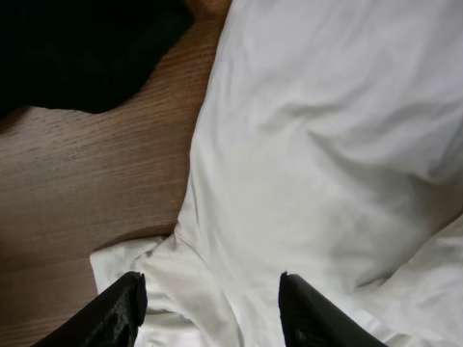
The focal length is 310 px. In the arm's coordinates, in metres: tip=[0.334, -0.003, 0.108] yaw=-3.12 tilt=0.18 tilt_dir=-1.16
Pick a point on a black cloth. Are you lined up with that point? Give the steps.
Black cloth: at (6, 54)
Where the gripper would land: (225, 178)
Gap right in the image ≈ -0.144 m
Gap up in the image ≈ 0.080 m
Image right, in the arm's axes = (cos(yaw), sin(yaw)) = (cos(-3.12), sin(-3.12)) = (-1.000, -0.022)
Image up, in the arm's axes = (-sin(yaw), cos(yaw)) = (0.022, -1.000)
Move = gap right · image right + gap up · image up = -0.144 · (-1.000, -0.022) + 0.080 · (0.022, -1.000) = (0.146, -0.077) m
Target = tip + move = (0.334, -0.003) + (0.146, -0.077) = (0.480, -0.080) m
Distance to move = √(0.146² + (-0.077)²) = 0.165 m
Lined up (within 0.02 m)? 0.165 ≥ 0.02, so no
